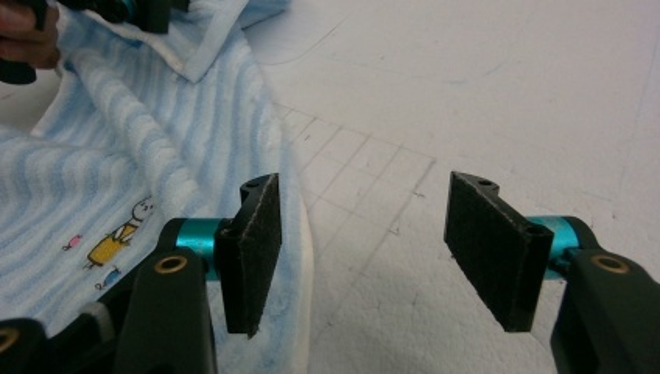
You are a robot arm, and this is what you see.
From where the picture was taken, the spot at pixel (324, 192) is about 171 millimeters away.
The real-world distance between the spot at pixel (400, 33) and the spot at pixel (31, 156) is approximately 263 millimeters.
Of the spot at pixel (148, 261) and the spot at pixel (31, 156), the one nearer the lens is the spot at pixel (148, 261).
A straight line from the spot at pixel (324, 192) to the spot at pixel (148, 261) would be 110 millimeters long.
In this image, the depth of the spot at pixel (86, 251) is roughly 174 millimeters.
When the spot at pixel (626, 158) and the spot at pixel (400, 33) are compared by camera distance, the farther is the spot at pixel (400, 33).
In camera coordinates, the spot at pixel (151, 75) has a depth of 267 millimeters.
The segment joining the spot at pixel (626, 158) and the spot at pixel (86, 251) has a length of 265 millimeters.
